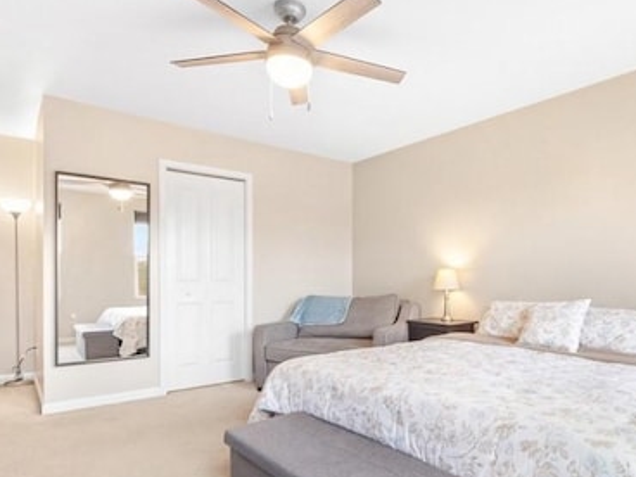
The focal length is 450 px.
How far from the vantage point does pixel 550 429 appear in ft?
4.46

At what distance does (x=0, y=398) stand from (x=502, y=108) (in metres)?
5.28

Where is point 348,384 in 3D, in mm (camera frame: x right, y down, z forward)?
(160, 719, 2145)

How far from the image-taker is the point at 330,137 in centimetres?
495

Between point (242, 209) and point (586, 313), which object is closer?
point (586, 313)

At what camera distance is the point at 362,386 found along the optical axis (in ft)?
6.80

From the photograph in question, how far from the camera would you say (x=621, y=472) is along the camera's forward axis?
1141mm

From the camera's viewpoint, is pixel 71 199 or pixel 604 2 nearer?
pixel 604 2

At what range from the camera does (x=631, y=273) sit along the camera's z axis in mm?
3014

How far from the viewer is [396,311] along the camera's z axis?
4663mm

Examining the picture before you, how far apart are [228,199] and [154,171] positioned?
2.49 ft

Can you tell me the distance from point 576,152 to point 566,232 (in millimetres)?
638

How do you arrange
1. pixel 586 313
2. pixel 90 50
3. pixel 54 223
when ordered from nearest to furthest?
pixel 586 313, pixel 90 50, pixel 54 223

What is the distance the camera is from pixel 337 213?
5.82 metres

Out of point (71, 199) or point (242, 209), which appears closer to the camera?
point (71, 199)

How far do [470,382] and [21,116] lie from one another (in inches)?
188

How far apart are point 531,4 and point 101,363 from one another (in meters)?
4.27

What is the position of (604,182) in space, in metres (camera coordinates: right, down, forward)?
(2.22, -0.43, 3.25)

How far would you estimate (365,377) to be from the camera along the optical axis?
216cm

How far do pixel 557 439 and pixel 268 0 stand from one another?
99.3 inches

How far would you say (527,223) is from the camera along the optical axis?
377cm

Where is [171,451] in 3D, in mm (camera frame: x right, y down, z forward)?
(-920, 1397, 2978)

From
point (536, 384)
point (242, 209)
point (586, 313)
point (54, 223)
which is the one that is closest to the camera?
point (536, 384)
